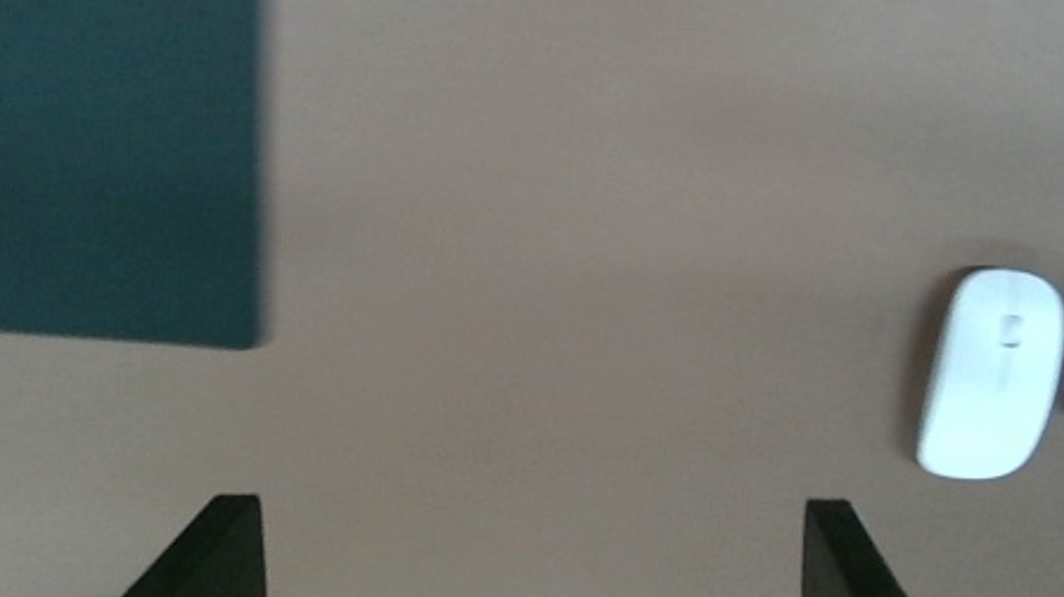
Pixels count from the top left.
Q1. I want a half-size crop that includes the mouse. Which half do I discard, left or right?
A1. left

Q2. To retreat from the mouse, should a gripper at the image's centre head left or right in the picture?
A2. left

